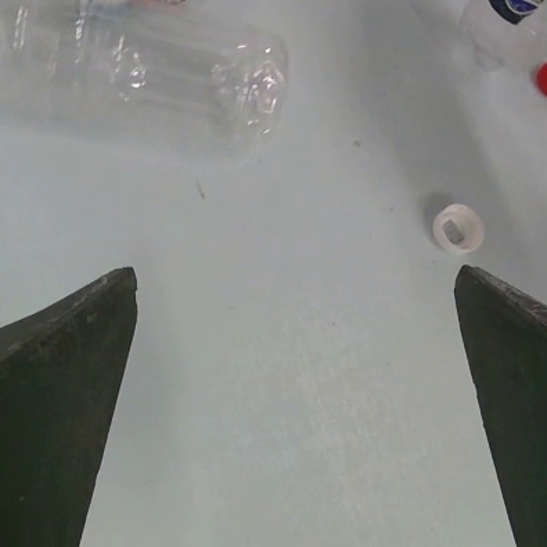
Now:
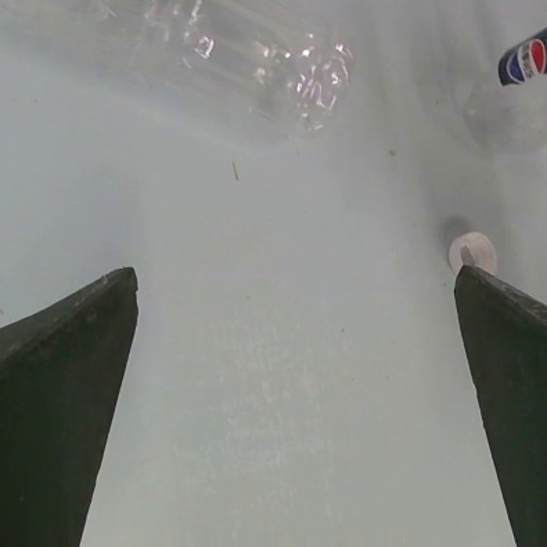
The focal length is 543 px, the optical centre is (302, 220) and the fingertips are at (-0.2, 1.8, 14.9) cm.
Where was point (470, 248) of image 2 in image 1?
[454, 221]
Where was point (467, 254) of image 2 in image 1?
[452, 228]
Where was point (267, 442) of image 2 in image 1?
[273, 444]
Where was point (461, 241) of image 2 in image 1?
[444, 216]
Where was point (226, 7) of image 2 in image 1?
[152, 38]
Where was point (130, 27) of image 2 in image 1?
[69, 75]
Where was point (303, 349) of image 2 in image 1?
[296, 348]
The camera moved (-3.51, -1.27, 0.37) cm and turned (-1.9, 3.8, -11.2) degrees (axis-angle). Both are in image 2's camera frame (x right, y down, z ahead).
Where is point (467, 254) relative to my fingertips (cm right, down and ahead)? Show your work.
Same point in image 1: (452, 228)
Lens distortion: small
Without the rotation = (452, 228) rotated by (1.9, -3.8, 11.2) degrees = (411, 235)
Shift in x = 411 − 467 = -56 px
Pixels from centre = 411 − 302 = 109 px
Depth = (focal length × move right − pixels from centre × move ahead) ÷ shift = (543 × (-3.51) − 109 × 0.37) ÷ (-56) = (-1905.93 − 40.33) ÷ (-56) = -1946.26 ÷ (-56) = 34.8 cm
Right of the camera = (x − centre x) × depth ÷ focal length = (467 − 302) × 34.8 ÷ 543 = 10.6 cm
Down from the camera = (y − centre y) × depth ÷ focal length = (254 − 220) × 34.8 ÷ 543 = 2.2 cm
Offset = (right, down, depth) − fingertips = (10.6, 2.2, 34.8) − (-0.2, 1.8, 14.9) = (10.8, 0.4, 19.9) cm
Between the fingers? no
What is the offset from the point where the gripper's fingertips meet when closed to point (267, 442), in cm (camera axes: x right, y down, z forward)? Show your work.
Same point in image 1: (273, 444)
Lens distortion: small
Without the rotation = (273, 444) rotated by (1.9, -3.8, 11.2) degrees = (196, 412)
Shift in x = 196 − 267 = -71 px
Pixels from centre = 196 − 302 = -106 px
Depth = (focal length × move right − pixels from centre × move ahead) ÷ shift = (543 × (-3.51) − (-106) × 0.37) ÷ (-71) = (-1905.93 − (-39.22)) ÷ (-71) = -1866.71 ÷ (-71) = 26.3 cm
Right of the camera = (x − centre x) × depth ÷ focal length = (267 − 302) × 26.3 ÷ 543 = -1.7 cm
Down from the camera = (y − centre y) × depth ÷ focal length = (442 − 220) × 26.3 ÷ 543 = 10.8 cm
Offset = (right, down, depth) − fingertips = (-1.7, 10.8, 26.3) − (-0.2, 1.8, 14.9) = (-1.5, 9.0, 11.4) cm
Between the fingers? no
